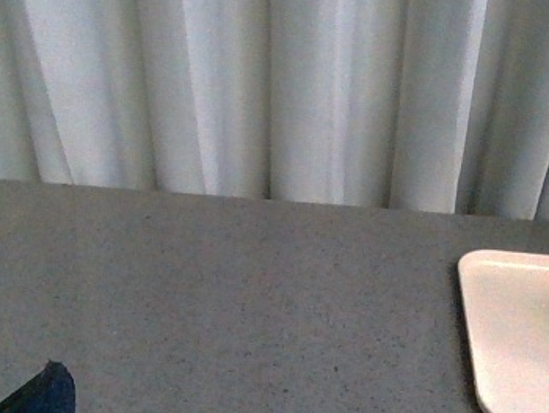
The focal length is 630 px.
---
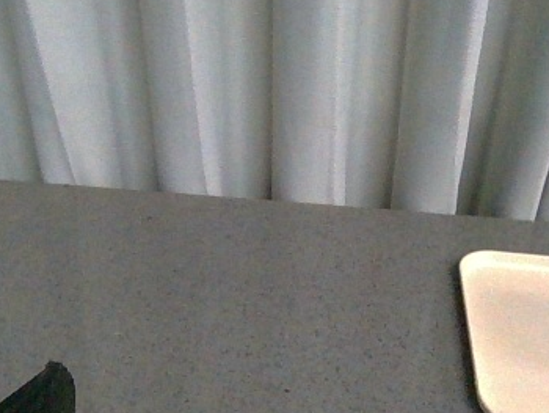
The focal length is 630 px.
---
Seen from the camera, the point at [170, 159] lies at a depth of 0.714 m.
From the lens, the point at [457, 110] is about 0.631 m away.
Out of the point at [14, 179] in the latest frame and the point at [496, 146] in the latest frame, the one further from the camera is the point at [14, 179] in the latest frame.
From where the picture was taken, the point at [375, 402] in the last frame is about 0.428 m away.
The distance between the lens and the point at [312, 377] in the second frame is 0.450 m.
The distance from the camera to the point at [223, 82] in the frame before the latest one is 0.674 m.
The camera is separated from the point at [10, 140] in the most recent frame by 0.745 m.
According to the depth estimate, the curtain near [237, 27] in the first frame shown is 0.649 m from the camera.
